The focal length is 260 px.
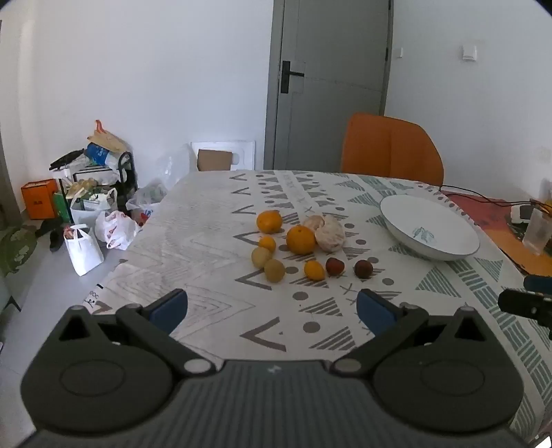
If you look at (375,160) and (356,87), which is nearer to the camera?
(375,160)

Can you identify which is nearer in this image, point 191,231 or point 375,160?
point 191,231

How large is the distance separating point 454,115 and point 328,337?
4.392 feet

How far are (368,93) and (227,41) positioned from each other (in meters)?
1.062

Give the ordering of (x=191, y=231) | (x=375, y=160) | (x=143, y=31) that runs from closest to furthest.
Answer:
1. (x=191, y=231)
2. (x=375, y=160)
3. (x=143, y=31)

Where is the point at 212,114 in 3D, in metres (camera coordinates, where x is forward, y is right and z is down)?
(1.591, -0.427, -0.789)

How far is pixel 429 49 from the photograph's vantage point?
102.3 centimetres

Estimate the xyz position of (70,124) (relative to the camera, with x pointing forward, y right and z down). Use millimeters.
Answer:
(1408, -1607, -835)

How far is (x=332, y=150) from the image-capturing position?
1.805m

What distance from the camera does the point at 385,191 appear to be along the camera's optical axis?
0.569m

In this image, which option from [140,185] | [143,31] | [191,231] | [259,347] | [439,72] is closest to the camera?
[259,347]

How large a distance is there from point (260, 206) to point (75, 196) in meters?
1.607

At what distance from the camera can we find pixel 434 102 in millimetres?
1111

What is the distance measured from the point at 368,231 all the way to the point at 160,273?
331mm

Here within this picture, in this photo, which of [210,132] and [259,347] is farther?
[210,132]

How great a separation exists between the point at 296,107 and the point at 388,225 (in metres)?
1.493

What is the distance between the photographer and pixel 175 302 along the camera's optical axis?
11.6 centimetres

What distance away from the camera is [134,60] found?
128.3 cm

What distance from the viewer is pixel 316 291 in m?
0.300

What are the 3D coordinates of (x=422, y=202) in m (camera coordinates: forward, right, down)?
(0.477, 0.312, -0.060)

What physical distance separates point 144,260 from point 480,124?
133.6 centimetres

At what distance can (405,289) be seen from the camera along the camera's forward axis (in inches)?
11.96

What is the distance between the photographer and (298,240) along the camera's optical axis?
0.345 meters
